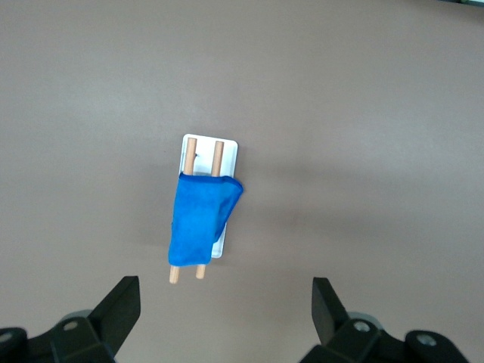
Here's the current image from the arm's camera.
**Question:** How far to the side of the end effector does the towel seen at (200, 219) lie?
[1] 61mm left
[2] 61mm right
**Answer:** 1

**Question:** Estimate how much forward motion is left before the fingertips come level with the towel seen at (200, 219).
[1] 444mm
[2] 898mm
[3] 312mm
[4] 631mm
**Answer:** 3

